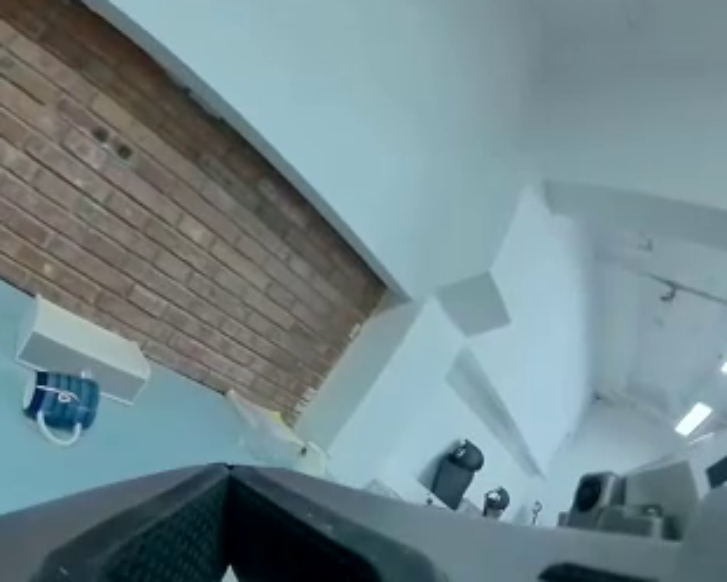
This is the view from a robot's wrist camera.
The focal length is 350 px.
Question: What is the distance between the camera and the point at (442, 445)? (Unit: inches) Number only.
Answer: 92.6

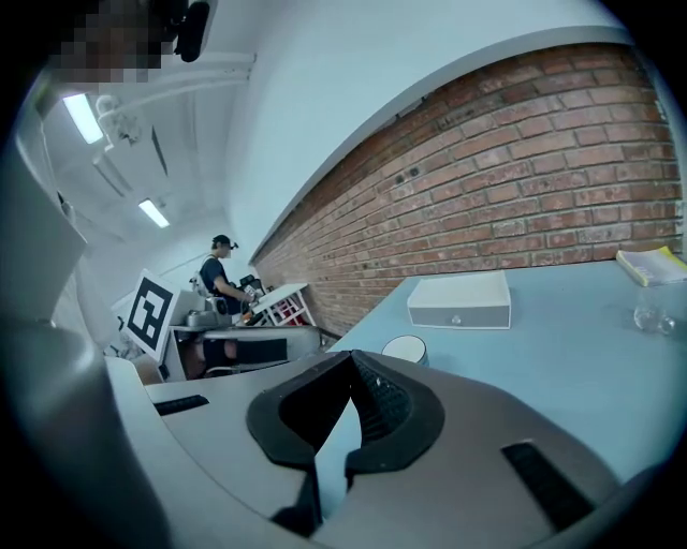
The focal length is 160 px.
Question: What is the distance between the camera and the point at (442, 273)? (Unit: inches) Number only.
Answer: 25.2

